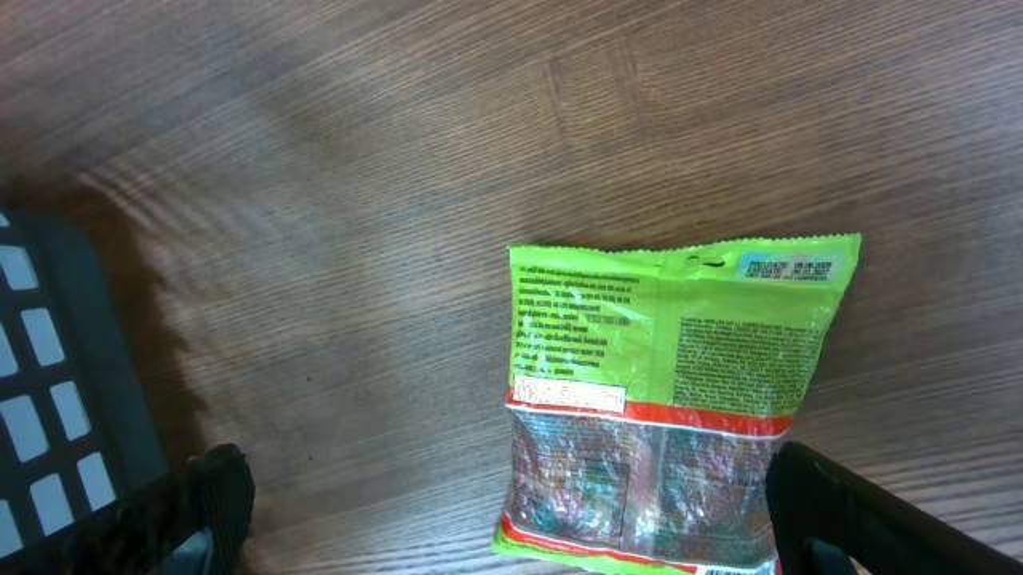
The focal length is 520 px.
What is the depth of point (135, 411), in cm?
28.0
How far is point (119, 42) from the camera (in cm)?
26.8
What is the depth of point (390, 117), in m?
0.254
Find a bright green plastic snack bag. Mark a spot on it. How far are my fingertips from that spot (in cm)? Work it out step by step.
Where the fingertips would meet: pixel (507, 472), depth ~ 9.5 cm
Bright green plastic snack bag: pixel (665, 337), depth ~ 22.1 cm
Ahead = object depth - fingertip depth = 22.1 - 9.5 = 12.6 cm
Right of the fingertips ~ 6.6 cm
Down from the fingertips ~ -1.3 cm
Total distance = sqrt(ahead**2 + right**2 + down**2) = sqrt(12.6**2 + 6.6**2 + (-1.3)**2) = 14.3 cm
